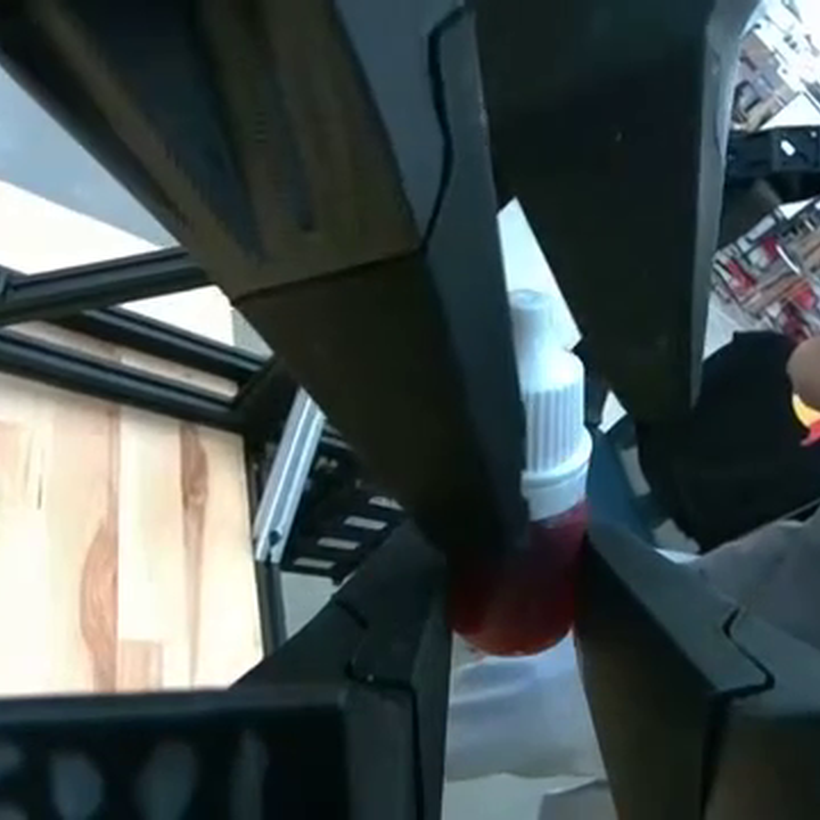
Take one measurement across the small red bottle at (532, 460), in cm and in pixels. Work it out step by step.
True size ≈ 4.5 cm
Opposite edges: (504, 655), (553, 322)
Apparent size = √((553 − 504)² + (655 − 322)²) = 337 px
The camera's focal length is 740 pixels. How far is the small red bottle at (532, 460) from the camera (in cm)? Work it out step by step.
Distance = focal length × true size ÷ apparent size = 740 × 4.5 ÷ 337 = 9.9 cm
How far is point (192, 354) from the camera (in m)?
0.572
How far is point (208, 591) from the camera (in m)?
0.485
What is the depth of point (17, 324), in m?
0.440
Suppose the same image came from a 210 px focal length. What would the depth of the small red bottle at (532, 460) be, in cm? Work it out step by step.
Distance = focal length × true size ÷ apparent size = 210 × 4.5 ÷ 337 = 2.8 cm
